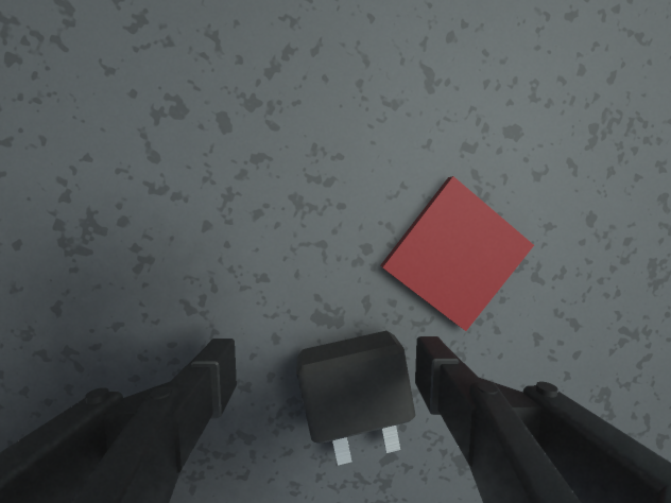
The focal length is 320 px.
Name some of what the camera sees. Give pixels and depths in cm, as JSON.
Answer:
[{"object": "charger", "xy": [356, 391], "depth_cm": 12.8}, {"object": "tile", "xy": [457, 254], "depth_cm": 14.2}]

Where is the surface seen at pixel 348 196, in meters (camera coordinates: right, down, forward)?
(0.006, -0.024, 0.140)

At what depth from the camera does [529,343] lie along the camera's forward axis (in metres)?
0.156

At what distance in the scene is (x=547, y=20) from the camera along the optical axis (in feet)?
0.455

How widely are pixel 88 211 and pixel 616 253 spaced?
23.6 centimetres

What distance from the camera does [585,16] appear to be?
0.140m

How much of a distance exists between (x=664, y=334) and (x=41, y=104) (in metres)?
0.297

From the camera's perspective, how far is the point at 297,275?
5.58 inches

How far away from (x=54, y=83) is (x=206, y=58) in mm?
58

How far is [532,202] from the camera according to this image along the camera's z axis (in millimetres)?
148

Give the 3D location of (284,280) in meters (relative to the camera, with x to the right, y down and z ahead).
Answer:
(-0.023, 0.013, 0.141)

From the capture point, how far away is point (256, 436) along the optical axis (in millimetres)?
149

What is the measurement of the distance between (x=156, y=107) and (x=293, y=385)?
0.131m

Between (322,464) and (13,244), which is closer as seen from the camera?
(13,244)

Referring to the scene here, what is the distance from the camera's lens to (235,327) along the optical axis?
5.58 inches

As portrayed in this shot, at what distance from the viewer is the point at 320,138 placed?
0.136 m

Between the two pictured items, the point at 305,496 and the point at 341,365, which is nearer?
the point at 341,365
